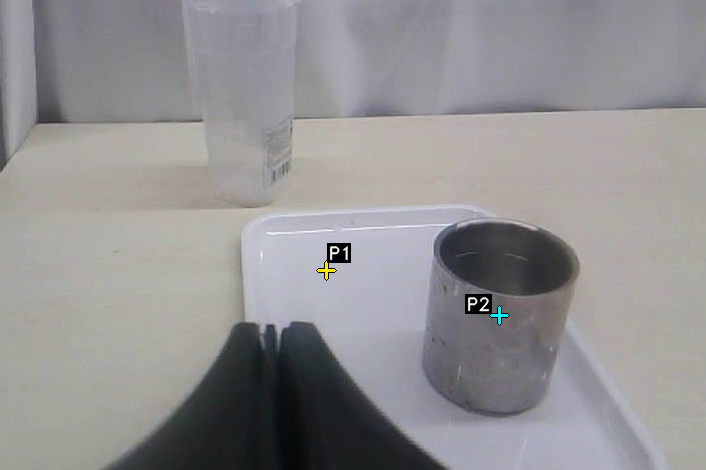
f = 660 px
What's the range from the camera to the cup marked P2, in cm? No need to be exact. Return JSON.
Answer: {"result_cm": 32}
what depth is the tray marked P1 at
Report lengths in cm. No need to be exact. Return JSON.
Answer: {"result_cm": 46}
